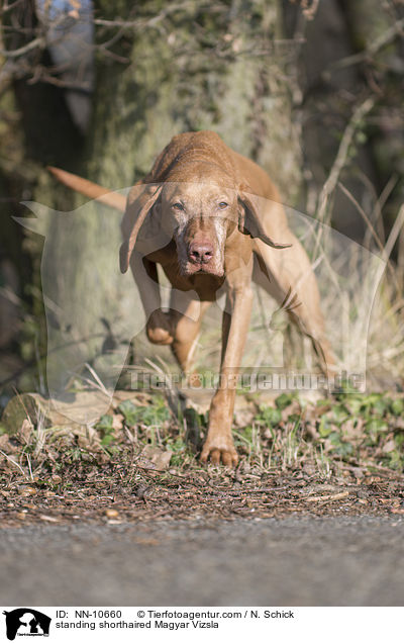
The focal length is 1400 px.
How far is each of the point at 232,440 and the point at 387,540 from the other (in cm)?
299

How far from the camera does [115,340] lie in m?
10.3

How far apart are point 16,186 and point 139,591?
1264 cm

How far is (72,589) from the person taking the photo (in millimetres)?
3955

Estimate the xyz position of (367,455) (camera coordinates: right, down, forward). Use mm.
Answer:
(1018, 825, 8609)

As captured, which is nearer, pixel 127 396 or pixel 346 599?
pixel 346 599

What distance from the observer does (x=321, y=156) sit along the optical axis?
22156 mm

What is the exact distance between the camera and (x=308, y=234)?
35.7 feet

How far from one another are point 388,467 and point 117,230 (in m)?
5.34

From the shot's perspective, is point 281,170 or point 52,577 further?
point 281,170

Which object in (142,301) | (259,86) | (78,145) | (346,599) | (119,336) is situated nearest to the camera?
(346,599)

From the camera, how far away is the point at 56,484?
667 centimetres

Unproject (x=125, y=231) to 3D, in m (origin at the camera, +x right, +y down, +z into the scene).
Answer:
(-0.45, -0.53, 8.21)

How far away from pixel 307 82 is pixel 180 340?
10320mm

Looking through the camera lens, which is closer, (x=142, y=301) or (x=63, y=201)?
(x=142, y=301)

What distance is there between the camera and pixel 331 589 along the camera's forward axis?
4.01m

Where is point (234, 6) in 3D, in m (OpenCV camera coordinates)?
(0.29, -2.75, 12.20)

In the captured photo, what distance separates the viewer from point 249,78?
12305 millimetres

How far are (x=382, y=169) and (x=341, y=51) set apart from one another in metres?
2.17

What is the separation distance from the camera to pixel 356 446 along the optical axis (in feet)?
28.6

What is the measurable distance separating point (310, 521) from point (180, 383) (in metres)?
3.94

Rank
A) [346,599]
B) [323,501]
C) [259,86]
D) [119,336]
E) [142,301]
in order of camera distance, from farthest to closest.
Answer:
[259,86] > [119,336] > [142,301] > [323,501] > [346,599]

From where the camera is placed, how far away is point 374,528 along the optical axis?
5.35 m
